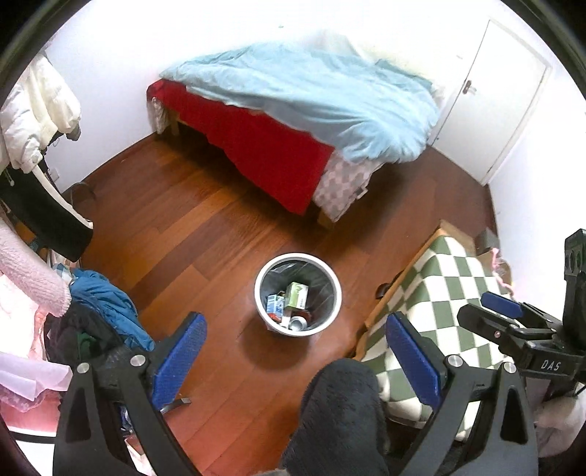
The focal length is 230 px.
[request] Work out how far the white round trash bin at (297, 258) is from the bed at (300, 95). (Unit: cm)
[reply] 57.5
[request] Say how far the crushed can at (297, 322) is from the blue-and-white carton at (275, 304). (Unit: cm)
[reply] 9.9
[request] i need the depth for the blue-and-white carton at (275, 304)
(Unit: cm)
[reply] 72.6
